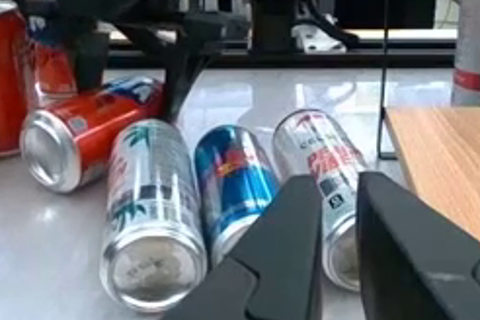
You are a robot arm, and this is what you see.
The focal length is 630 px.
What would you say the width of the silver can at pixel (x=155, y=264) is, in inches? About 2.0 in
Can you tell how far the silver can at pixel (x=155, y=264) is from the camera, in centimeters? About 33.6 cm
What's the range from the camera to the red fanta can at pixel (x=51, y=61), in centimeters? About 51.7 cm
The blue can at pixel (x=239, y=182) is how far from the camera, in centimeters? About 38.8 cm
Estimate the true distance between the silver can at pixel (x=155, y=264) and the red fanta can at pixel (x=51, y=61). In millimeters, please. About 247 mm
